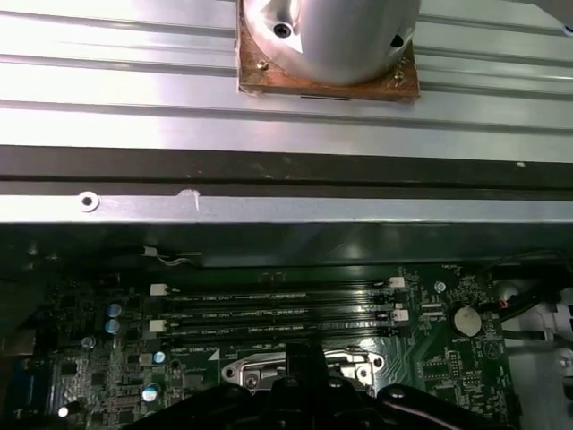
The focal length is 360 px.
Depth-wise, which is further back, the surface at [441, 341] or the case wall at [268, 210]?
the surface at [441, 341]
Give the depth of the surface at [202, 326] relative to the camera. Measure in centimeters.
approximately 21.7cm
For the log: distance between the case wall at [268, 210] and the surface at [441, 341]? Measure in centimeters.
approximately 20.6cm
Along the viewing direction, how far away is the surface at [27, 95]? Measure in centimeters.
approximately 26.4cm
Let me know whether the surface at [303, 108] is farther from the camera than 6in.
yes
